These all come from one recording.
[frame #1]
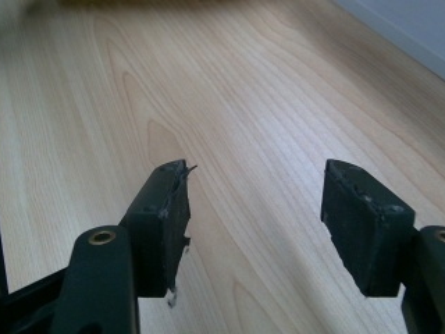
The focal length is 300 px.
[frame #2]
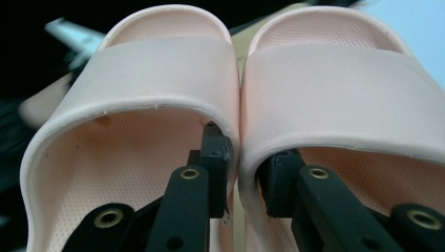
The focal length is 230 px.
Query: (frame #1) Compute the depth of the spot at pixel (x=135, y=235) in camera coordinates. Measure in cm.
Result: About 7.3 centimeters
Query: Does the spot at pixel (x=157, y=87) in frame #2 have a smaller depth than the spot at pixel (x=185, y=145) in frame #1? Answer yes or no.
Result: Yes
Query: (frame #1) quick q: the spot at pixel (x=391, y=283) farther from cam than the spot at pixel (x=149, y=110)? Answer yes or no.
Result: No
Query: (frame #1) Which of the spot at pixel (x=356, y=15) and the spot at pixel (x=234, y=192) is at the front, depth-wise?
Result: The spot at pixel (x=234, y=192)
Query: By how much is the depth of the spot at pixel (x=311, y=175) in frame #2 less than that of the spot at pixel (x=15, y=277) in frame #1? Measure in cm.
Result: 12.5 centimeters
